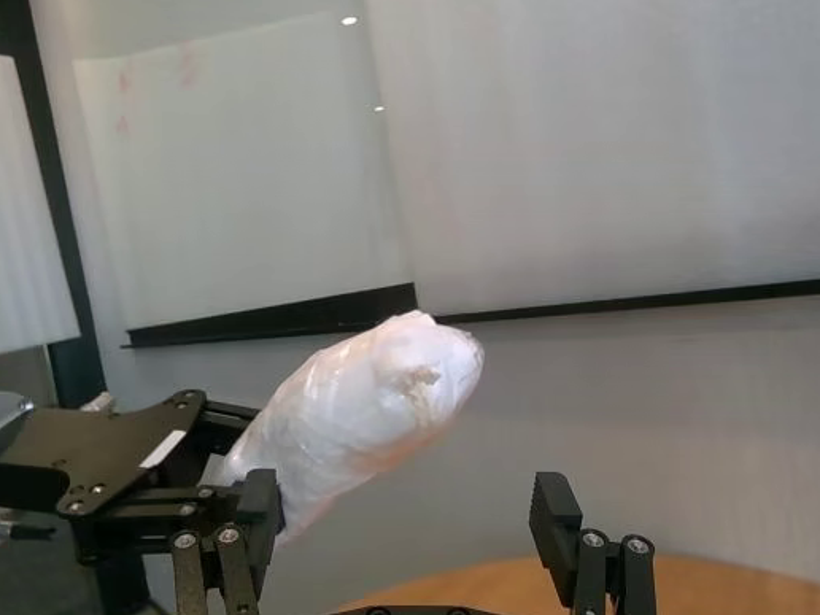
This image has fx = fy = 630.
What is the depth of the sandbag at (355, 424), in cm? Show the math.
True size: about 4.5 cm
Endpoints: (308, 360), (387, 467)
Apparent size = sqrt((387 - 308)^2 + (467 - 360)^2) = 133 px
Distance from the camera = focal length * true size / apparent size = 630 * 4.5 / 133 = 21.3 cm
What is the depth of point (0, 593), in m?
2.575
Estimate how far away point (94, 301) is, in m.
2.236
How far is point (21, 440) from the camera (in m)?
0.282
